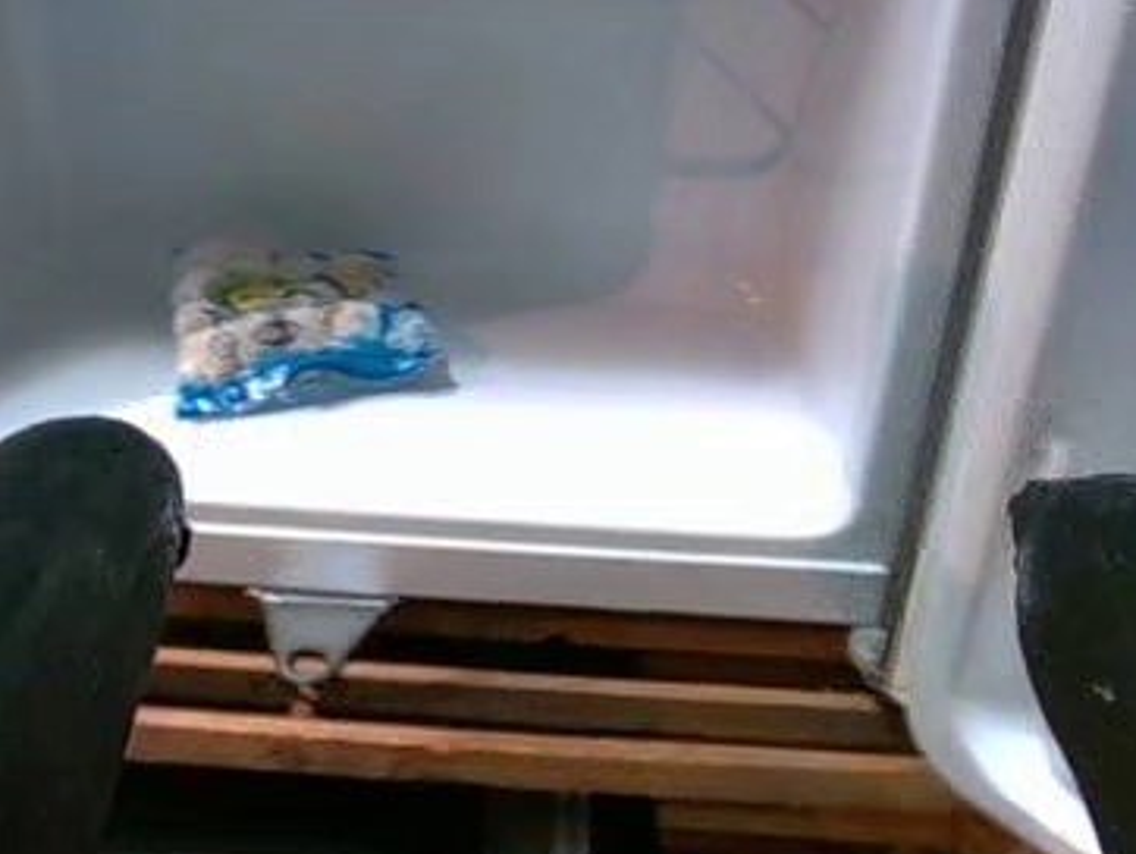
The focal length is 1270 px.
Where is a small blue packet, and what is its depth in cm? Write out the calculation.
Pixel: (302, 324)
Edge pixels: (174, 339), (419, 305)
Span in pixels = √((419 - 174)² + (339 - 305)²) = 247 px
Real span ≈ 10.0 cm
Depth = focal length · real span / span in pixels = 1270 · 10.0 / 247 = 51.4 cm
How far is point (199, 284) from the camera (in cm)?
51.3
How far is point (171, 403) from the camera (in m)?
0.482
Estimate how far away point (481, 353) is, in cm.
52.7
